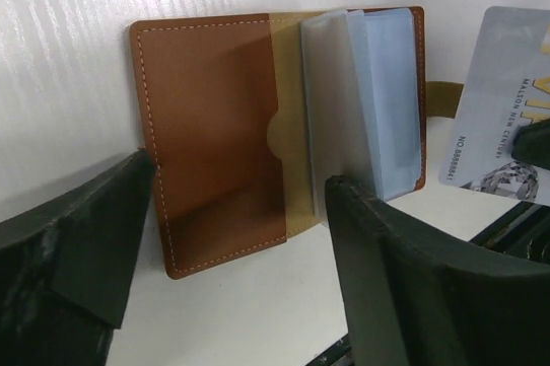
How long is the brown leather wallet in actual size?
Answer: 10.6 centimetres
